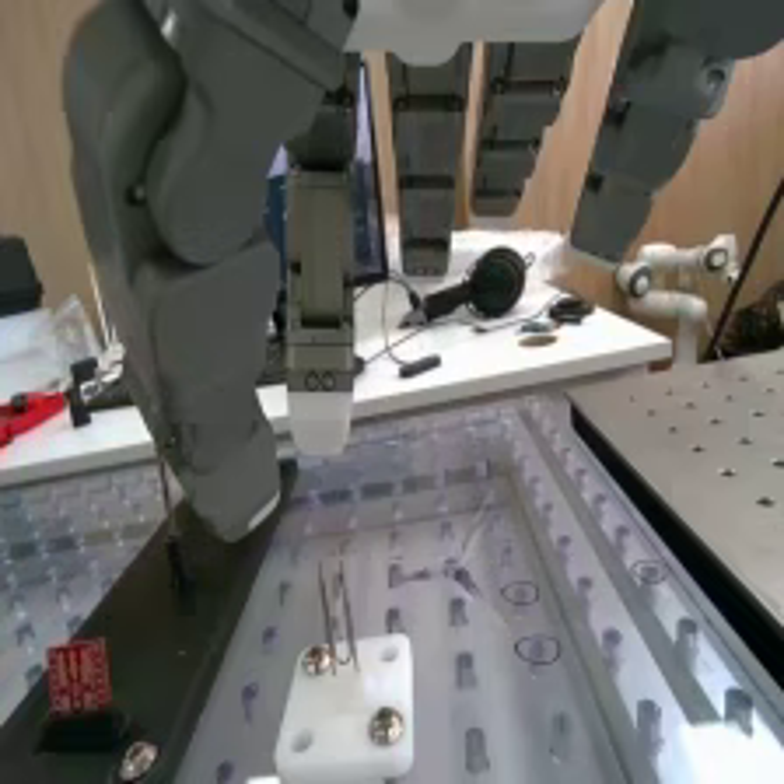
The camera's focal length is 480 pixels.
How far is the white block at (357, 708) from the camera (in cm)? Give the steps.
Actual size ≈ 3.9 cm
Opposite edges: (285, 708), (411, 708)
Size in pixels = 411 - 285 = 126 px
Distance from the camera = focal length × actual size / size in pixels = 480 × 3.9 / 126 = 14.9 cm
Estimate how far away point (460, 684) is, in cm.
15.4
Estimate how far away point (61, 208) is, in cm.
250.6
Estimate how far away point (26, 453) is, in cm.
71.1
